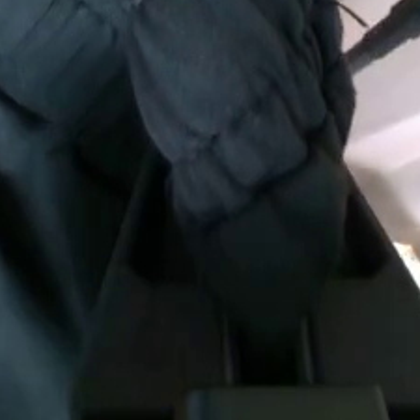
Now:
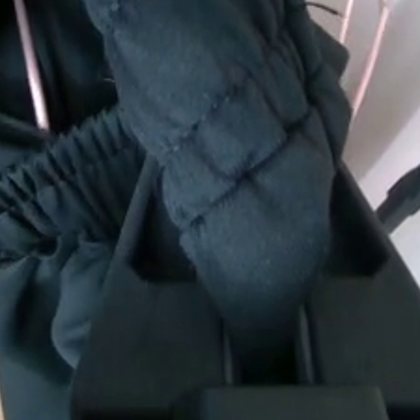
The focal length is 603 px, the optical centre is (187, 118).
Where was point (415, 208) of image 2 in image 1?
out of view
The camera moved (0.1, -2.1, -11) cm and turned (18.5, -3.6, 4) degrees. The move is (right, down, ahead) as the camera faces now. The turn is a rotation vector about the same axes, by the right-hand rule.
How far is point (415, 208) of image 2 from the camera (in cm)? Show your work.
Match in image 1: out of view, so can't triangulate
Depth ≈ 59.1 cm
